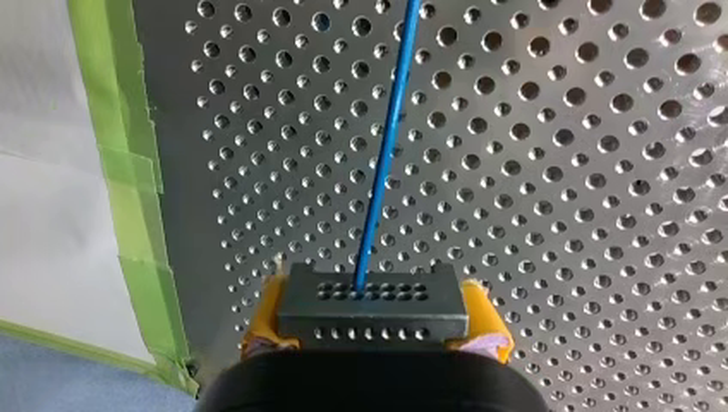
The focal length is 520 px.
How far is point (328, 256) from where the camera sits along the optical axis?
33.0 cm

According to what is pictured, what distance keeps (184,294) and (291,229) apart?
12.1 cm

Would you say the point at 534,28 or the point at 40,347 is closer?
the point at 534,28

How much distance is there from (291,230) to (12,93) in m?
0.20

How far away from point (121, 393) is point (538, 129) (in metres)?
0.48

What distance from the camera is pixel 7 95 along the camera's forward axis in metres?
0.33

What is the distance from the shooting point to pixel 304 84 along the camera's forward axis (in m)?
0.27

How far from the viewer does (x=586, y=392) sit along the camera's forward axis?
335 mm

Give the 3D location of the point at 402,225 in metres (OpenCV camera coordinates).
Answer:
(0.021, 0.003, 0.299)

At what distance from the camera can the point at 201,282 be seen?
37.5cm

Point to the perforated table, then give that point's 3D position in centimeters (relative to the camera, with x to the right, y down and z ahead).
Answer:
(601, 172), at (11.4, -2.3, 25.0)

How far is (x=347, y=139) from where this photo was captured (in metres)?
0.28

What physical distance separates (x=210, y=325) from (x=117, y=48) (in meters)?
0.21

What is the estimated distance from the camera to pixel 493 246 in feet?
0.95

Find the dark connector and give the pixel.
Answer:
(373, 302)

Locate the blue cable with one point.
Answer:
[387,146]

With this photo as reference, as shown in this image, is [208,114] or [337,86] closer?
[337,86]

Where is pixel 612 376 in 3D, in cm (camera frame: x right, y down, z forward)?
(15.2, 9.7, 32.2)

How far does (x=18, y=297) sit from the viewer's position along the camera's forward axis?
464mm
